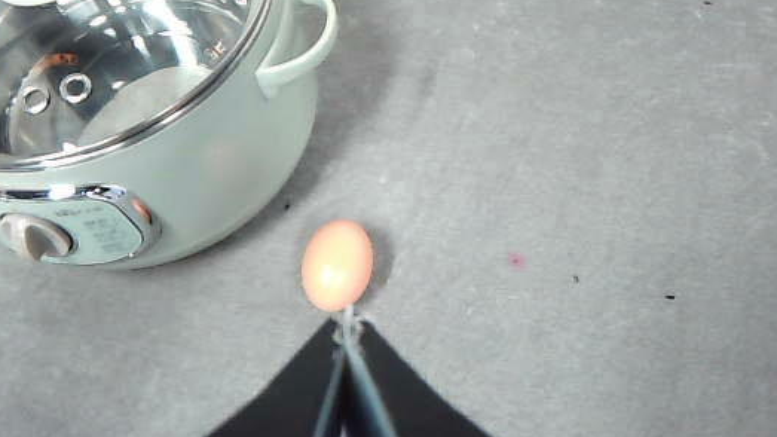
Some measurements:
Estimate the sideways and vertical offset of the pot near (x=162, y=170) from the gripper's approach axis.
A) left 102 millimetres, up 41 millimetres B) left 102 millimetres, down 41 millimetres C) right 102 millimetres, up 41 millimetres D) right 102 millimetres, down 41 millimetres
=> B
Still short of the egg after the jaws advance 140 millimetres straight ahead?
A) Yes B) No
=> A
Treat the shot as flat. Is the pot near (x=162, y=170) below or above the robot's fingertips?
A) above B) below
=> A
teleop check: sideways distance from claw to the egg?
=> left 9 millimetres
